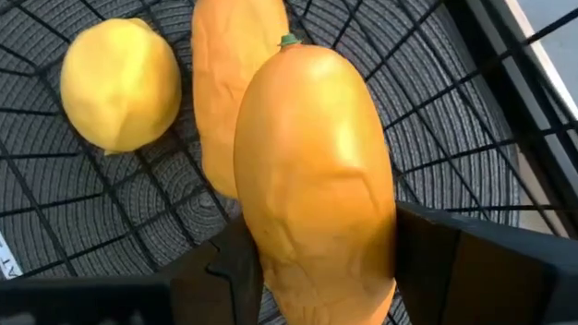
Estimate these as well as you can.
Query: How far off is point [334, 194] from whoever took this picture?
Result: 7.6 cm
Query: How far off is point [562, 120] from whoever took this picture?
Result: 16.7 cm
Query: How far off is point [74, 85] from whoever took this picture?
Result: 13.7 cm
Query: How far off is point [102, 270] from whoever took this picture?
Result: 17.8 cm
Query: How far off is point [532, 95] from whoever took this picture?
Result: 16.9 cm
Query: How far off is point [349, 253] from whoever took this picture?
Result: 8.0 cm
